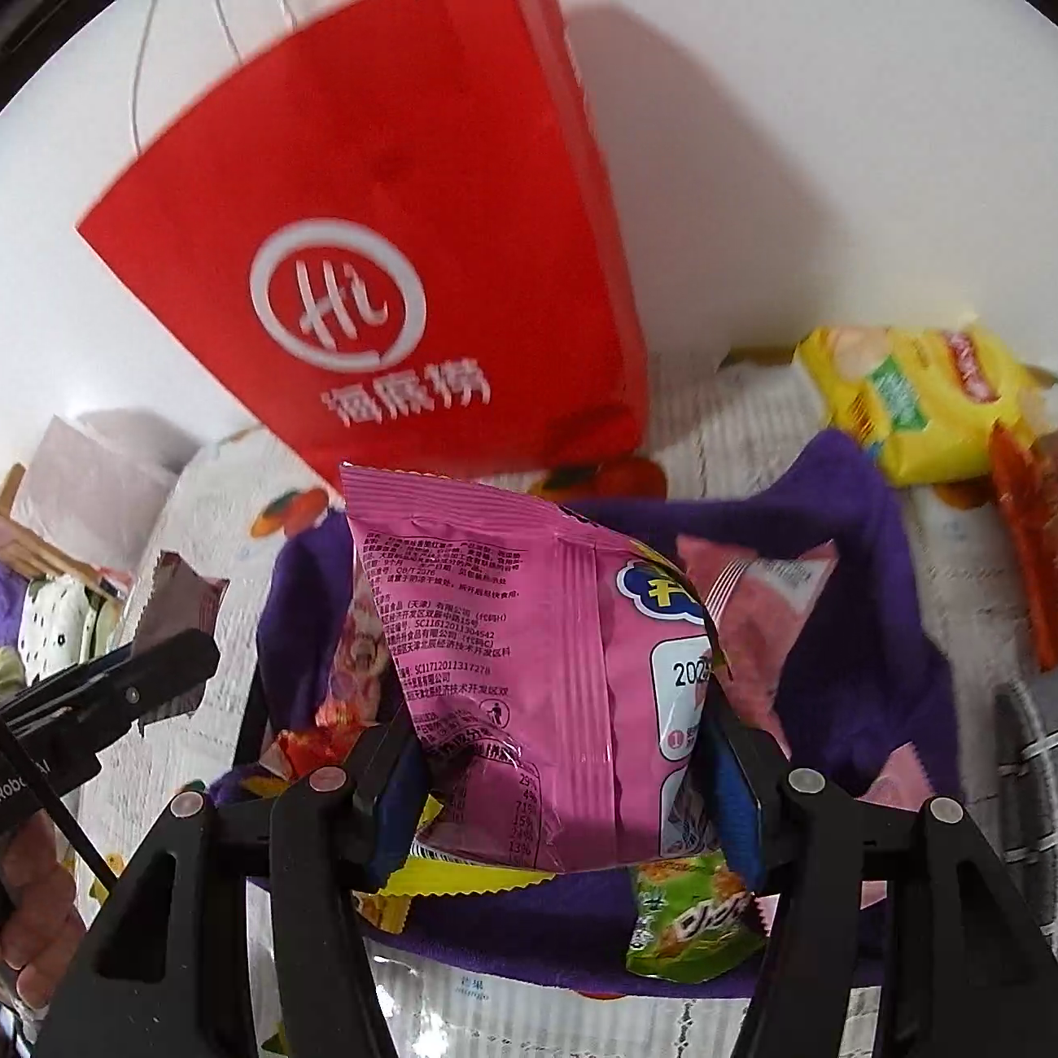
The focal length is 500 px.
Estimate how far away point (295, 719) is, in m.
0.242
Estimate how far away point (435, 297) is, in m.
0.179
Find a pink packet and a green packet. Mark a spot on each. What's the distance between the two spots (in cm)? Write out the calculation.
Pink packet: pixel (534, 676), depth ≈ 9.6 cm
Green packet: pixel (688, 920), depth ≈ 12.6 cm
Difference in the image plane ≈ 10.4 cm
Depth difference = 12.6 − 9.6 = 3.0 cm
Straight-line distance = √(difference in the image plane² + depth difference²) = √(10.4² + 3.0²) = 10.8 cm
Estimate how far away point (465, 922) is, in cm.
17.1
